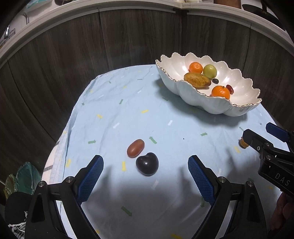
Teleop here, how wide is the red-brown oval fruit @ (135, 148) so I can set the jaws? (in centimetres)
1.8 centimetres
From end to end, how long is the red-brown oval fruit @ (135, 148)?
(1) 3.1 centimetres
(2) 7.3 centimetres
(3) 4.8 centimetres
1
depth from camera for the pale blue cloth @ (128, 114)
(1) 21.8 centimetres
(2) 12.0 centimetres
1
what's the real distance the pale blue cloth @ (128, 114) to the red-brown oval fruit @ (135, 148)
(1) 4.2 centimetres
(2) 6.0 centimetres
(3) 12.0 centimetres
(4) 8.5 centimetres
4
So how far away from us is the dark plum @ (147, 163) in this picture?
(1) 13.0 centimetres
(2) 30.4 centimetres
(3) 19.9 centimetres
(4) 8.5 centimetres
1
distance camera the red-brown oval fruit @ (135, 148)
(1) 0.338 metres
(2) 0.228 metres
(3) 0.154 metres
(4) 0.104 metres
3
